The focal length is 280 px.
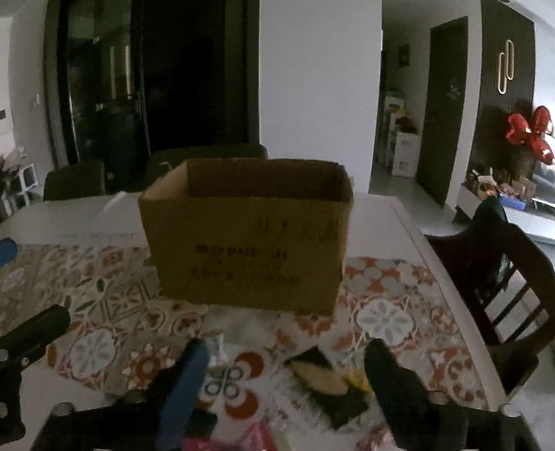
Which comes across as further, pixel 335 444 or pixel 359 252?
pixel 359 252

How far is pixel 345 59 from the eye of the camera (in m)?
1.146

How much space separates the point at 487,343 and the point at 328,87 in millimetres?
1251

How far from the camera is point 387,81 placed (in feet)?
11.929

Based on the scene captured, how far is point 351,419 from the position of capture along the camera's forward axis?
19.7 centimetres

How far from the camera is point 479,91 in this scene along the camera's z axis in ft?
5.412

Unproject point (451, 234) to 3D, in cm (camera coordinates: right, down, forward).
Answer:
(146.0, 2.8, 199.4)

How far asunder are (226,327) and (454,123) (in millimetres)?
2876

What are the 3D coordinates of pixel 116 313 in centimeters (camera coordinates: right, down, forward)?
(-22.5, 11.3, 31.9)

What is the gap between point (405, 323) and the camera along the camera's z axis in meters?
0.303

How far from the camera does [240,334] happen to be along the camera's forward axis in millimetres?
295

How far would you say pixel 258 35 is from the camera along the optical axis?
1.121m

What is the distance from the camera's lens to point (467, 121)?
1.916 m

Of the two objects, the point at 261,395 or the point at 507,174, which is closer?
the point at 261,395

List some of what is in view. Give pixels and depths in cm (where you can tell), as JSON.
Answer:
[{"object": "patterned tablecloth", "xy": [104, 299], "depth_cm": 34.4}, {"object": "clear packet", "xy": [216, 348]}, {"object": "small wrapped candy", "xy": [374, 440], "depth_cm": 16.4}, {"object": "open cardboard box", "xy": [247, 246], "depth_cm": 28.3}, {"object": "wooden chair", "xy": [510, 272], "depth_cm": 39.7}]

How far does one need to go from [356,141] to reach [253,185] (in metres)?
1.108

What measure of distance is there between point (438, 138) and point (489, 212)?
2611mm

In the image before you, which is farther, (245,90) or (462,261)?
(245,90)
